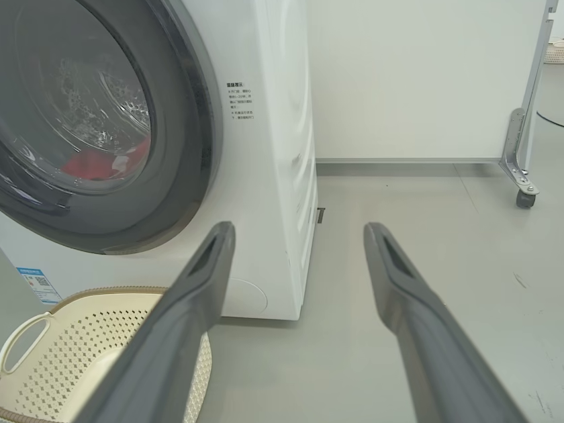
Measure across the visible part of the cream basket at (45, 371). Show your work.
True size: about 23.5 cm
Edge pixels: (9, 422), (106, 288)
Size in pixels = sqrt((106 - 9)^2 + (422 - 288)^2) = 165 px
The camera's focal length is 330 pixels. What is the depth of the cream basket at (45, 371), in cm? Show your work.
Depth = focal length * true size / size in pixels = 330 * 23.5 / 165 = 47.0 cm
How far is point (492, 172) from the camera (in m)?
1.085
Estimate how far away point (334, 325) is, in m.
0.647
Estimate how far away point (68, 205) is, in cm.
50.0
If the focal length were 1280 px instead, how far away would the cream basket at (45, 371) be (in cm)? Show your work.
Depth = focal length * true size / size in pixels = 1280 * 23.5 / 165 = 182.3 cm
